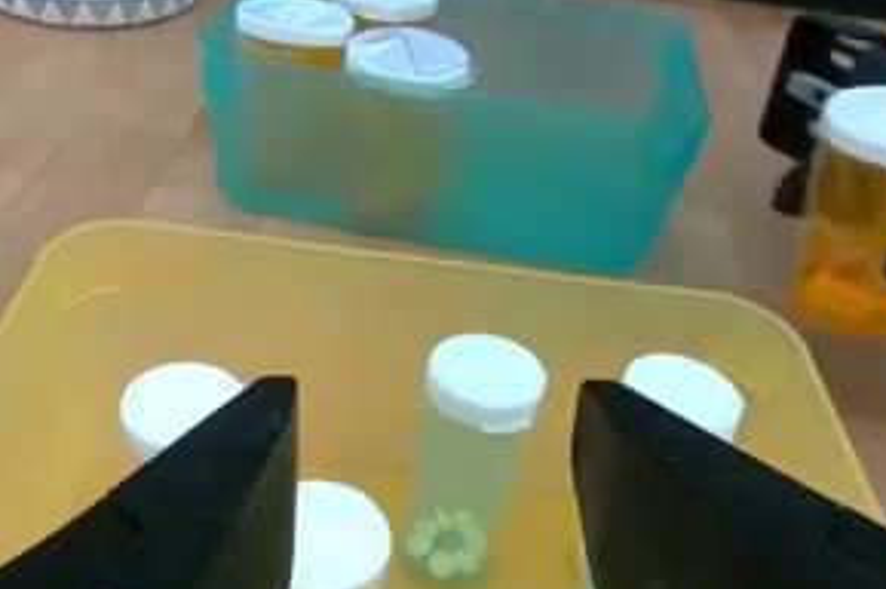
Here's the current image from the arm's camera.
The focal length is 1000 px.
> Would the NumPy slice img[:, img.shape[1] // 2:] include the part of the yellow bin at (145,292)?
no
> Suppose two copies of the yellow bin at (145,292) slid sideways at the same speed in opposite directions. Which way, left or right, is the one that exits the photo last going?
right
